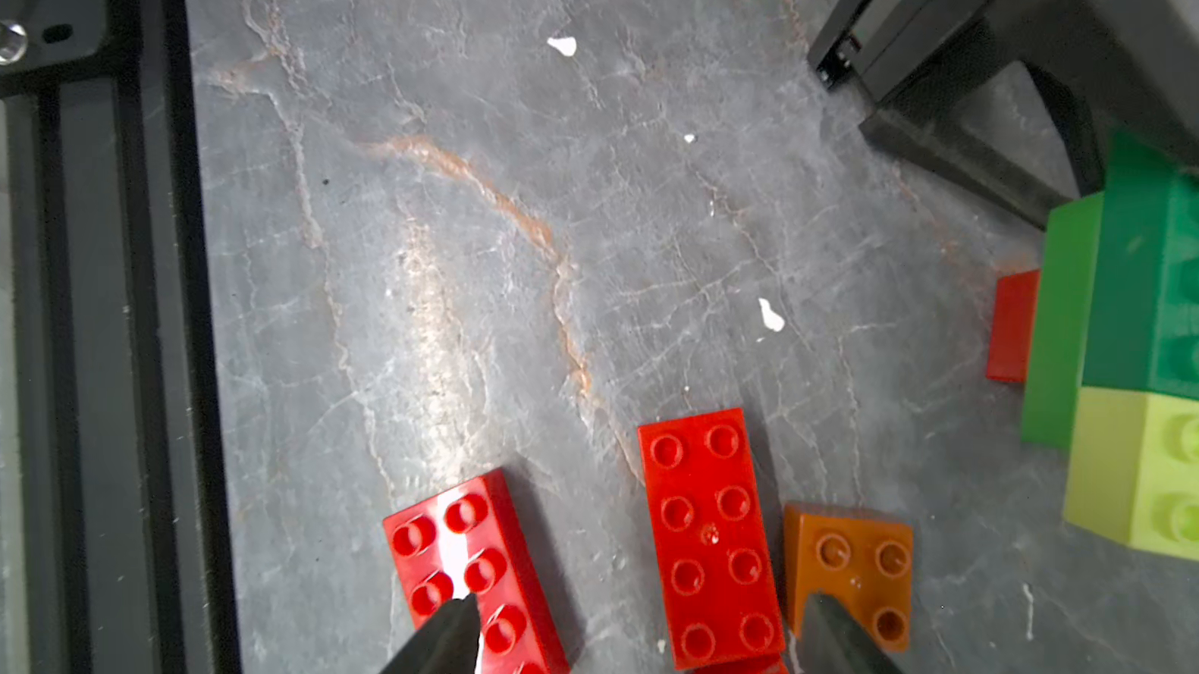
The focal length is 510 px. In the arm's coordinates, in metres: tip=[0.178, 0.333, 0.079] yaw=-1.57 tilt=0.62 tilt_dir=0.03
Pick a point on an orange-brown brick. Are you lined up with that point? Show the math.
Orange-brown brick: at (849, 563)
Spot straight below the gripper: (649, 552)
Offset right in the picture ~ 0.056 m
Offset up in the picture ~ -0.002 m
Picture right, in the arm's axes = (cos(yaw), sin(yaw)) = (cos(-1.57), sin(-1.57)) = (0.001, -1.000)
Picture up, in the arm's axes = (-sin(yaw), cos(yaw)) = (1.000, 0.001)
Move = offset right * picture right + offset up * picture up = 0.056 * (0.001, -1.000) + (-0.002) * (1.000, 0.001) = (-0.002, -0.056) m
Target = tip + move = (0.178, 0.333) + (-0.002, -0.056) = (0.176, 0.277) m
Distance to move = sqrt((-0.002)**2 + (-0.056)**2) = 0.056 m
Lined up (within 0.02 m)? 0.056 >= 0.02, so no
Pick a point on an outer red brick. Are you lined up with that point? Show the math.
Outer red brick: at (433, 556)
Spot straight below the gripper: (649, 552)
Offset right in the picture ~ -0.062 m
Offset up in the picture ~ -0.002 m
Picture right, in the arm's axes = (cos(yaw), sin(yaw)) = (cos(-1.57), sin(-1.57)) = (0.001, -1.000)
Picture up, in the arm's axes = (-sin(yaw), cos(yaw)) = (1.000, 0.001)
Move = offset right * picture right + offset up * picture up = -0.062 * (0.001, -1.000) + (-0.002) * (1.000, 0.001) = (-0.002, 0.062) m
Target = tip + move = (0.178, 0.333) + (-0.002, 0.062) = (0.176, 0.395) m
Distance to move = sqrt((-0.002)**2 + 0.062**2) = 0.062 m
Lined up (within 0.02 m)? 0.062 >= 0.02, so no
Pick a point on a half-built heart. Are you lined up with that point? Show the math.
Half-built heart: at (1188, 350)
Spot straight below the gripper: (649, 552)
Offset right in the picture ~ 0.113 m
Offset up in the picture ~ 0.050 m
Picture right, in the arm's axes = (cos(yaw), sin(yaw)) = (cos(-1.57), sin(-1.57)) = (0.001, -1.000)
Picture up, in the arm's axes = (-sin(yaw), cos(yaw)) = (1.000, 0.001)
Move = offset right * picture right + offset up * picture up = 0.113 * (0.001, -1.000) + 0.050 * (1.000, 0.001) = (0.050, -0.113) m
Target = tip + move = (0.178, 0.333) + (0.050, -0.113) = (0.228, 0.220) m
Distance to move = sqrt(0.050**2 + (-0.113)**2) = 0.124 m
Lined up (within 0.02 m)? 0.124 >= 0.02, so no
